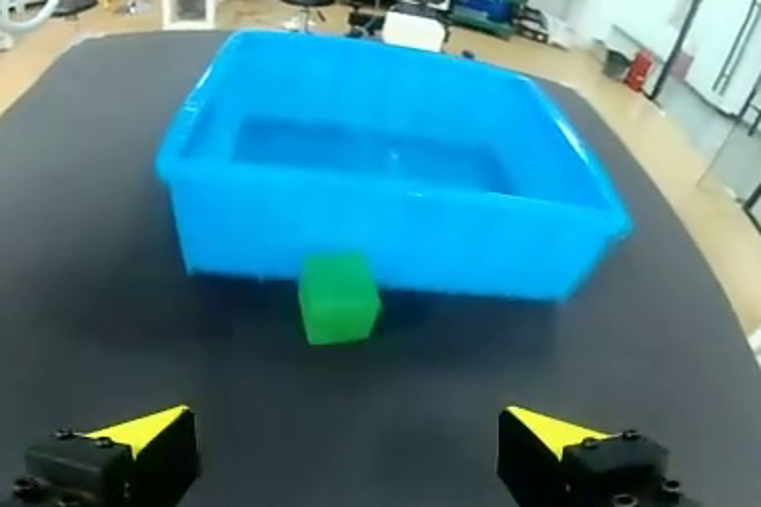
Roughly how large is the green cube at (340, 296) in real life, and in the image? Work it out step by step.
Physical span ≈ 4.1 cm
Opposite edges: (340, 253), (340, 343)
Span in pixels = 343 - 253 = 90 px
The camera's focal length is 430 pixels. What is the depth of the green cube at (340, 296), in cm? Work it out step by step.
Distance = focal length * physical span / span in pixels = 430 * 4.1 / 90 = 19.6 cm
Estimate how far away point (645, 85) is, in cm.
281.2
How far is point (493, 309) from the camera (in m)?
0.220
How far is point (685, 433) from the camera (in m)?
0.182
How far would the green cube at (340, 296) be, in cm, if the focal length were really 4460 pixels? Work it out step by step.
Distance = focal length * physical span / span in pixels = 4460 * 4.1 / 90 = 203.2 cm
